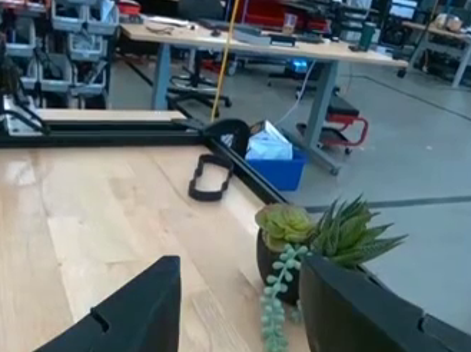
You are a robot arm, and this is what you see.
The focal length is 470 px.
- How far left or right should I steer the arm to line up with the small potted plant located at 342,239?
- Right 12.5 cm.
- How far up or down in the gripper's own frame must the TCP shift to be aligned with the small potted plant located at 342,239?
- Down 13.2 cm.
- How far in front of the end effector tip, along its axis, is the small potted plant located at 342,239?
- 28.8 cm.
